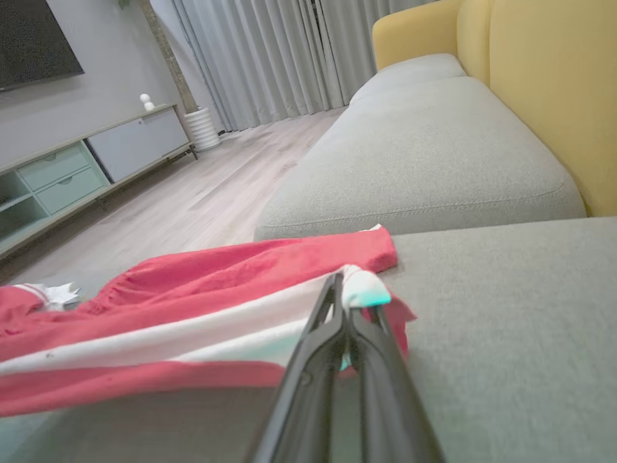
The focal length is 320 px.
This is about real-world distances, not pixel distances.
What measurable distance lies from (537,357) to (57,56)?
311.3 centimetres

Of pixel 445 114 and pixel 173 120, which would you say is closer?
pixel 445 114

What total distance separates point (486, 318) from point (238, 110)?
4.072 meters

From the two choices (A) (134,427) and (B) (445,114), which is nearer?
(A) (134,427)

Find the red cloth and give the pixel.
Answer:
(189, 282)

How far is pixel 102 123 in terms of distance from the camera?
8.844ft

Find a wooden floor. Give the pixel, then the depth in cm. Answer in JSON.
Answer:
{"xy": [202, 199], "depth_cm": 202.9}

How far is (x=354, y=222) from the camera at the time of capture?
1.688 feet

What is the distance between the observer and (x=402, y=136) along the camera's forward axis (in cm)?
68.8

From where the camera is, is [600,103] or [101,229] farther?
[101,229]

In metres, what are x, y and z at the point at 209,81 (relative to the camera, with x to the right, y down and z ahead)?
(-1.094, -1.678, 3.816)

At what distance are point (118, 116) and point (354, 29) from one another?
226.3cm

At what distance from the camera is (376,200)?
51.2cm

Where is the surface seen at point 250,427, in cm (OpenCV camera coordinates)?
(-3.7, 12.2, 19.3)

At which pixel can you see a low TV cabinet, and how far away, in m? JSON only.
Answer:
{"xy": [29, 186], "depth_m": 1.889}

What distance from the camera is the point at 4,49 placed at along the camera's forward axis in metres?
2.066

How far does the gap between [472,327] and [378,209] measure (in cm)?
31.2

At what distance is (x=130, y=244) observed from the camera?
1.714 metres

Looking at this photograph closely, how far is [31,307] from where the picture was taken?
1.280 ft

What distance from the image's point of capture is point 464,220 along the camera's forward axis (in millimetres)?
450
